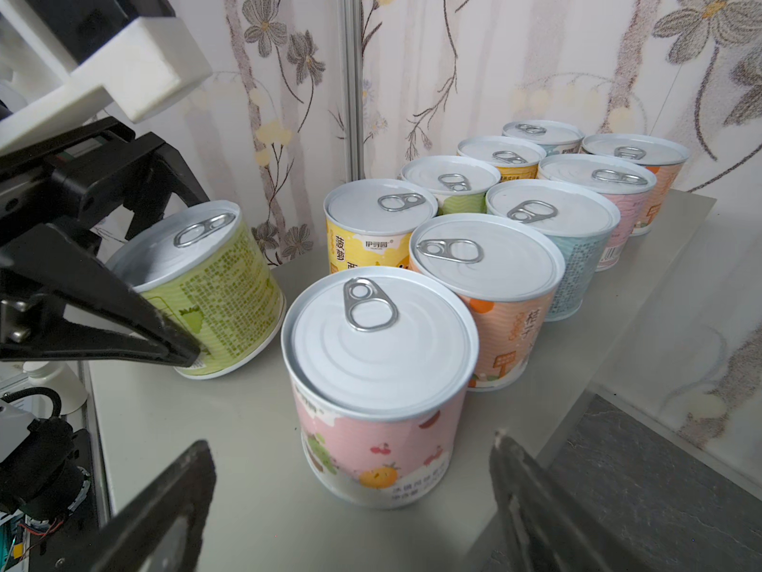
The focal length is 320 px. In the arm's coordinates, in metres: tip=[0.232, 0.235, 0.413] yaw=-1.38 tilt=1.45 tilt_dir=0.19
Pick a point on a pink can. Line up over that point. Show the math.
Pink can: at (378, 332)
Spot straight below the gripper: (353, 541)
Offset right in the image ≈ 0.013 m
Offset up in the image ≈ 0.044 m
Image right, in the arm's axes = (cos(yaw), sin(yaw)) = (cos(-1.38), sin(-1.38)) = (0.190, -0.982)
Image up, in the arm's axes = (-sin(yaw), cos(yaw)) = (0.982, 0.190)
Move = offset right × image right + offset up × image up = 0.013 × (0.190, -0.982) + 0.044 × (0.982, 0.190) = (0.046, -0.004) m
Goal = tip + move = (0.232, 0.235) + (0.046, -0.004) = (0.278, 0.231) m
Length of the move = √(0.046² + (-0.004)²) = 0.046 m
Already lined up (within 0.02 m)? 0.046 ≥ 0.02, so no
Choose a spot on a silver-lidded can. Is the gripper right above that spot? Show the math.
Silver-lidded can: at (194, 263)
Spot straight below the gripper: (353, 541)
Offset right in the image ≈ -0.067 m
Offset up in the image ≈ 0.072 m
Image right, in the arm's axes = (cos(yaw), sin(yaw)) = (cos(-1.38), sin(-1.38)) = (0.190, -0.982)
Image up, in the arm's axes = (-sin(yaw), cos(yaw)) = (0.982, 0.190)
Move = offset right × image right + offset up × image up = -0.067 × (0.190, -0.982) + 0.072 × (0.982, 0.190) = (0.058, 0.079) m
Goal = tip + move = (0.232, 0.235) + (0.058, 0.079) = (0.290, 0.314) m
Length of the move = √(0.058² + 0.079²) = 0.098 m
Lined up (within 0.02 m)? 0.098 ≥ 0.02, so no
